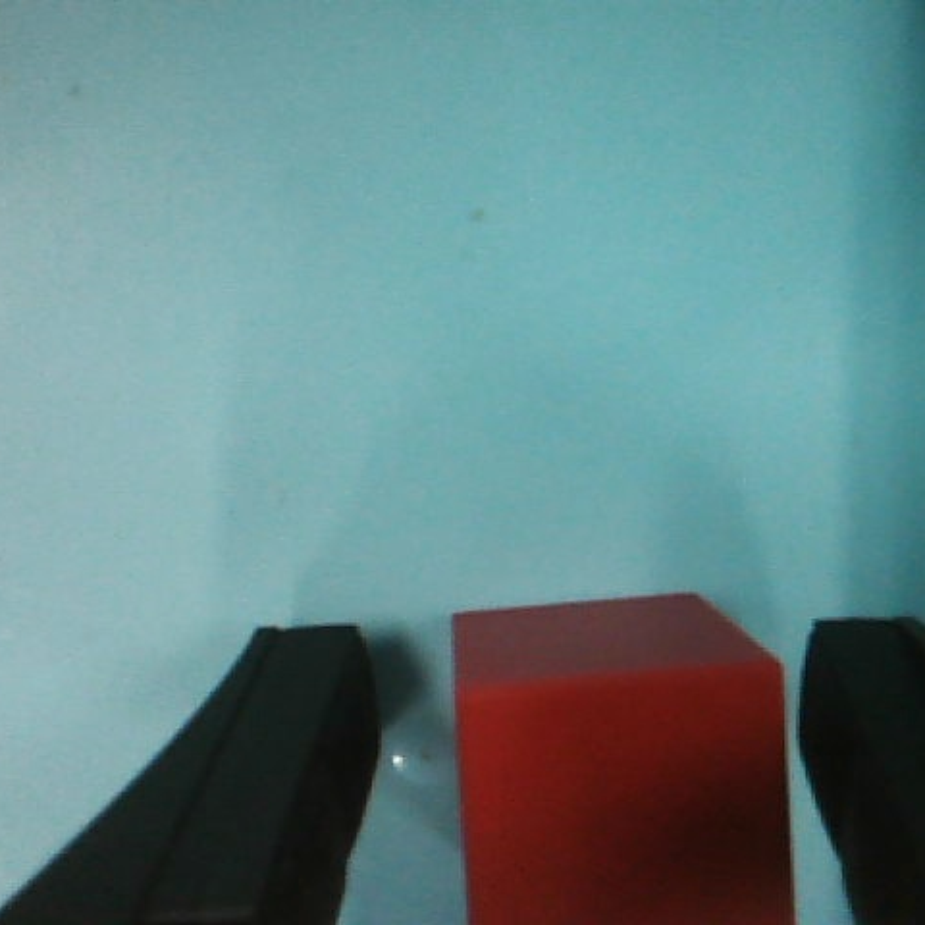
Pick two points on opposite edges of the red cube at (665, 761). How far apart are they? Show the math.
Physical span ~ 3.8 cm
Edges: (459, 772), (784, 756)
Span in pixels = sqrt((784 - 459)**2 + (772 - 756)**2) = 325 px
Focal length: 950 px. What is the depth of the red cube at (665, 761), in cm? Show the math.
Distance from the camera = focal length * physical span / span in pixels = 950 * 3.8 / 325 = 11.1 cm
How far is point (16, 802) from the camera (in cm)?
13.7
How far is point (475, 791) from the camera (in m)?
0.110
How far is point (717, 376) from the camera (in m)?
0.151
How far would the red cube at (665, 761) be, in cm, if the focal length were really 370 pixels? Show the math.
Distance from the camera = focal length * physical span / span in pixels = 370 * 3.8 / 325 = 4.3 cm
